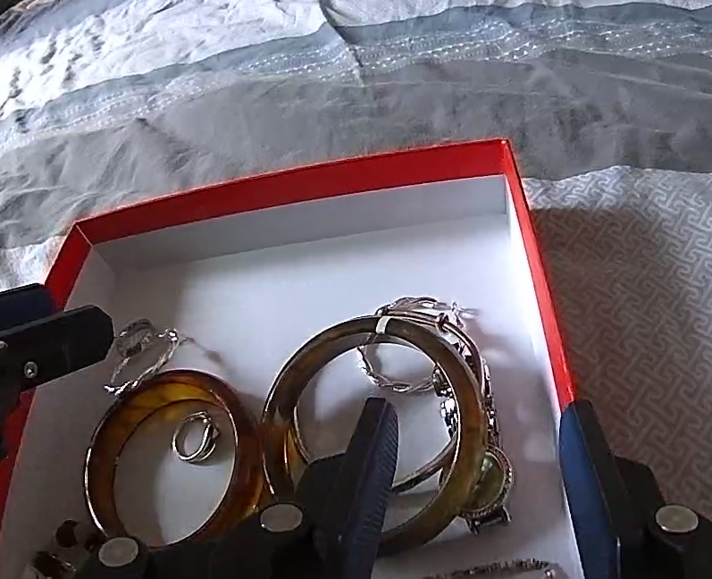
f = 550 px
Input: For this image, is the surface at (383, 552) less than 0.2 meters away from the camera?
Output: Yes
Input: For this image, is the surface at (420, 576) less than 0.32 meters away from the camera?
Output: Yes
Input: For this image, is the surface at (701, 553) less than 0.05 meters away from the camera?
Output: No
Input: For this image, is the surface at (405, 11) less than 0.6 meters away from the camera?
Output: Yes
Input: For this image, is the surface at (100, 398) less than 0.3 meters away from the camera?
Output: Yes
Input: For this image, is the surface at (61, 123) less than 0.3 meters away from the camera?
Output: No
